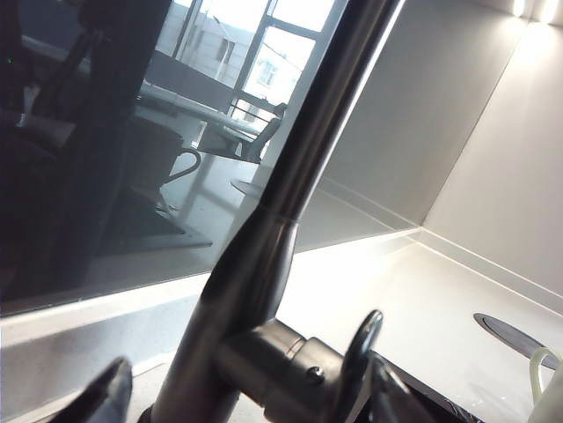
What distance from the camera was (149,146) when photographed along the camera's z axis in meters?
0.223

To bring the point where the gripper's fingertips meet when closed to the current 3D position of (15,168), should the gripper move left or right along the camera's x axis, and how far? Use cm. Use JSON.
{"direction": "left", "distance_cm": 10.5}

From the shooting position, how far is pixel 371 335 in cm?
12.2

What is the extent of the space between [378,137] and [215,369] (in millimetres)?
445

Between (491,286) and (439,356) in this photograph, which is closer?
(439,356)

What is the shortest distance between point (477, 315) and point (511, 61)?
79.5 centimetres

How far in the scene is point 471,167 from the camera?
1214 millimetres

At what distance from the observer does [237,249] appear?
0.664 ft

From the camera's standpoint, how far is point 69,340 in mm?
207

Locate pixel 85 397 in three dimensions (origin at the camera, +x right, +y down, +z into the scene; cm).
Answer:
(-4.1, 3.7, 8.1)

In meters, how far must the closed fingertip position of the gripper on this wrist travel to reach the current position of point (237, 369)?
0.112

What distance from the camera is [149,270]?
27.1 centimetres

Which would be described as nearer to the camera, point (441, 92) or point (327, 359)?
point (327, 359)

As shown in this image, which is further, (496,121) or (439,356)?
(496,121)

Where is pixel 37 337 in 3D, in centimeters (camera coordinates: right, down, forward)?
(-11.9, 5.9, 18.9)

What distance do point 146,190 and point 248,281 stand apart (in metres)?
0.086

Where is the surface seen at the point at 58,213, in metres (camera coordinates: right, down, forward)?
(-0.111, 0.000, 0.194)

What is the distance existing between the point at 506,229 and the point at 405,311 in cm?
70.9

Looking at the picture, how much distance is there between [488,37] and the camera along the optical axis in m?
0.848

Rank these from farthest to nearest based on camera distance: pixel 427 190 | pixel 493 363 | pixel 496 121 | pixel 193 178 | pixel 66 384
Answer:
pixel 496 121
pixel 427 190
pixel 493 363
pixel 193 178
pixel 66 384

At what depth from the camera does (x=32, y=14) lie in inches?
5.75

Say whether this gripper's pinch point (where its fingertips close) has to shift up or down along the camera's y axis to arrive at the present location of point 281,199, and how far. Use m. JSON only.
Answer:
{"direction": "up", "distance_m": 0.044}

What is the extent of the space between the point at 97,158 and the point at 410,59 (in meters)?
0.460

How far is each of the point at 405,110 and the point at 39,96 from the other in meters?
0.545

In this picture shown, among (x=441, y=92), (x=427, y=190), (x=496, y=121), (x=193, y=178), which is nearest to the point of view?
(x=193, y=178)

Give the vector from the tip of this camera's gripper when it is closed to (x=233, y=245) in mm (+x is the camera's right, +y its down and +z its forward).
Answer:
(-19, -21, 111)

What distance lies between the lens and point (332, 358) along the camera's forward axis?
0.193 metres
